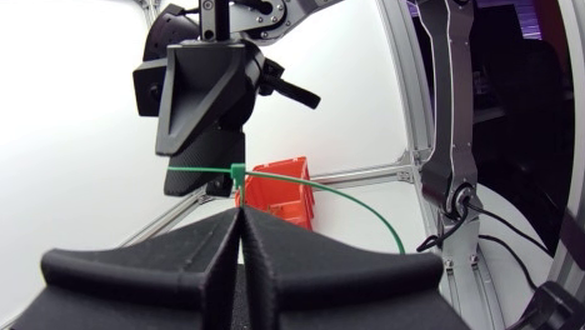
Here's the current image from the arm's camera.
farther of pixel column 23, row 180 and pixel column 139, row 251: pixel column 23, row 180
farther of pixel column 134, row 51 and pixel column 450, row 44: pixel column 134, row 51
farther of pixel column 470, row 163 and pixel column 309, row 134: pixel column 309, row 134
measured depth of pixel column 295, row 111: 811 millimetres
